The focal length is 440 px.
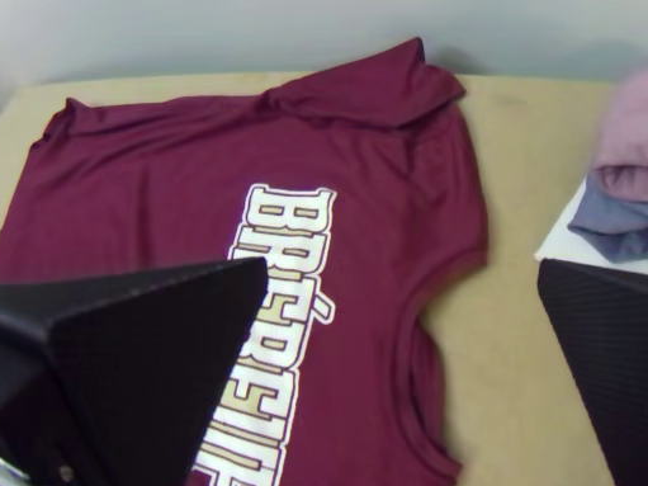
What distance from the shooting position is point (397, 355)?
31.3 cm

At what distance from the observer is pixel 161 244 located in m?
0.420

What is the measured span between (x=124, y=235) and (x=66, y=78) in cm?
42.9

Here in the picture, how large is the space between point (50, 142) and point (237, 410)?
1.560ft

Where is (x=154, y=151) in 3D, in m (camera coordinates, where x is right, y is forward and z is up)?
(-0.205, 0.484, 0.099)

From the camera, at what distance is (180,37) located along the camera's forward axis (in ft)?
1.736

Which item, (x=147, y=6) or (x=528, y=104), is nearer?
(x=528, y=104)

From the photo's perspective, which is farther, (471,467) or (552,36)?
(552,36)

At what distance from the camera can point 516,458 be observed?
26.2 cm

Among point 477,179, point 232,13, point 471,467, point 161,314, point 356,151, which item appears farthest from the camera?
point 232,13

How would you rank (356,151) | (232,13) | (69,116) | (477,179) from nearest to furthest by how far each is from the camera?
1. (477,179)
2. (356,151)
3. (232,13)
4. (69,116)

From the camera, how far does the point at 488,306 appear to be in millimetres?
317

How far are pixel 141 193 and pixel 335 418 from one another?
0.313 metres

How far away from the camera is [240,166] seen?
439 mm

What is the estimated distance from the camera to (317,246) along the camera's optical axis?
376 millimetres

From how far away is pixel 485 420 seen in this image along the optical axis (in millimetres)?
281

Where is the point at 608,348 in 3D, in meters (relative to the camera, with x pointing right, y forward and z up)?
(0.053, 0.071, -0.023)

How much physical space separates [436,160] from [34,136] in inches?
24.53

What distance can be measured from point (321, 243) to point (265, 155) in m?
0.121

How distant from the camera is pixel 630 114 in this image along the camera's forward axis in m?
0.226

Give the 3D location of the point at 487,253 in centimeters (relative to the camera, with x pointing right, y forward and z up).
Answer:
(13.1, 33.5, -1.1)

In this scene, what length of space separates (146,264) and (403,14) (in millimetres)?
386
